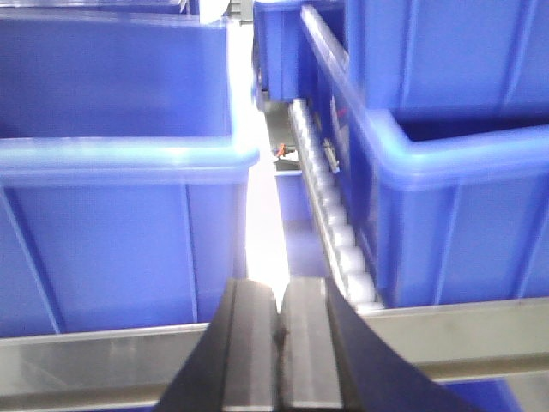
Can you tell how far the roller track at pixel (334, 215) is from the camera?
~47.6 centimeters.
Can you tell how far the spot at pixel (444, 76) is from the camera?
~29.3 centimeters.
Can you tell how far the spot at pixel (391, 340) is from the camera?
~34.9 centimeters.
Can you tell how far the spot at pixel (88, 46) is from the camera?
~51.5 centimeters.
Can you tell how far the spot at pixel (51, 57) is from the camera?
~51.6 centimeters.
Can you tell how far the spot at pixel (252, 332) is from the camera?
~9.1 centimeters.
